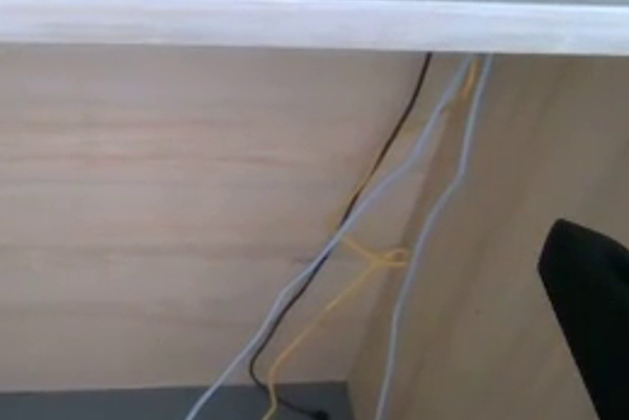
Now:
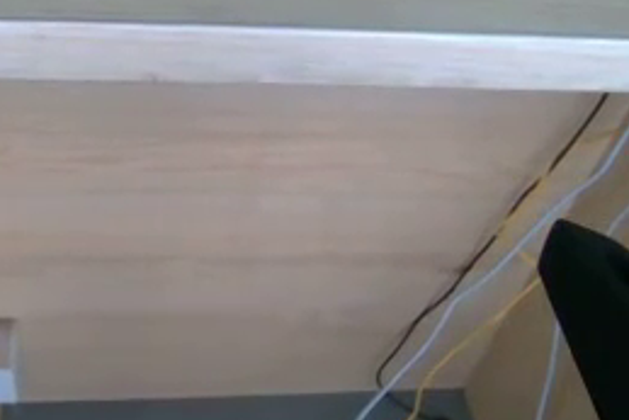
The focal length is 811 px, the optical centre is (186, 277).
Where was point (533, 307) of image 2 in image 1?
[391, 298]
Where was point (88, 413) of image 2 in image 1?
out of view
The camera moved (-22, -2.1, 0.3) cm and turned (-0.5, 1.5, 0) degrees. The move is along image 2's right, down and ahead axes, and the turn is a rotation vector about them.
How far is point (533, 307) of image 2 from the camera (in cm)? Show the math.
Same point in image 1: (391, 298)
Lens distortion: small
Without the rotation = (391, 298) rotated by (0.5, -1.5, 0) degrees = (369, 291)
Disparity in x = 369 − 533 = -164 px
Pixels from centre = 369 − 186 = 183 px
Depth = (focal length × move right − pixels from centre × move ahead) ÷ disparity = (811 × (-22) − 183 × 0.3) ÷ (-164) = (-17842 − 54.9) ÷ (-164) = -17896.9 ÷ (-164) = 109.1 cm
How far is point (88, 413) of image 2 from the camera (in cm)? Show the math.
Same point in image 1: out of view, so can't triangulate
Estimated depth ≈ 118.9 cm
